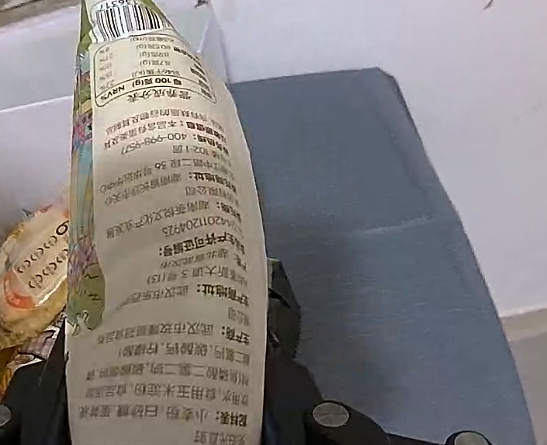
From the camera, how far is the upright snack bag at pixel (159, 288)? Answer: 7.9 cm
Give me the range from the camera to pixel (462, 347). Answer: 24.7 cm
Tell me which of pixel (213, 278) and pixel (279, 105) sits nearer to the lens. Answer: Pixel (213, 278)
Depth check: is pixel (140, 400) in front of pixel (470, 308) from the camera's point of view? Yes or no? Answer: Yes
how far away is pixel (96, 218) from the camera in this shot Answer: 8.5 cm
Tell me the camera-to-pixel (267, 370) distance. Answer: 9.3 cm
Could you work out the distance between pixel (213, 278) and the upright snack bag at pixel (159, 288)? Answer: 1.0 cm
